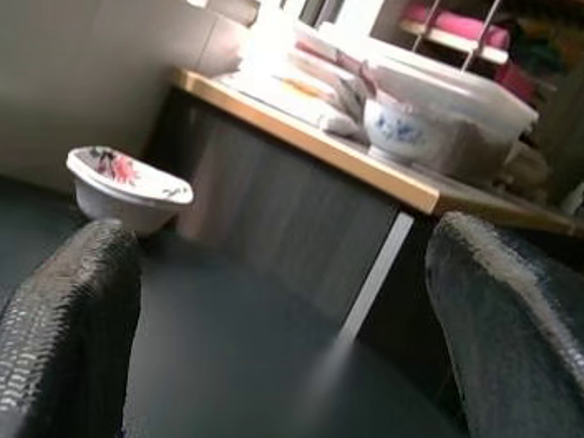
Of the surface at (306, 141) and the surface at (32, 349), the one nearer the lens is the surface at (32, 349).
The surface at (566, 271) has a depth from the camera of 8.2 cm.
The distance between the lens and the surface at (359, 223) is 74.9 cm.
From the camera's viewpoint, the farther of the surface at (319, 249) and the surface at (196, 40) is the surface at (196, 40).
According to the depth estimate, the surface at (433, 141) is 84.2 cm from the camera.
